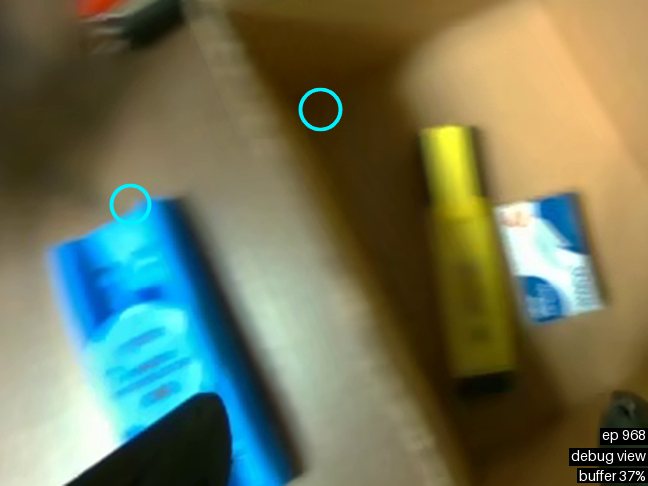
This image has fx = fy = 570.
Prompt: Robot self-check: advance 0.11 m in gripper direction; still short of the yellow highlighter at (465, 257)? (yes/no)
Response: yes

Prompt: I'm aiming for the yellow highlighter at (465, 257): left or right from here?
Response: right

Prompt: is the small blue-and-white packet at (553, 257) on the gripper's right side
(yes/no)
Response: yes

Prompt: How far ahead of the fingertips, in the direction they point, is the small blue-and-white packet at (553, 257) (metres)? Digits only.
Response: 0.140

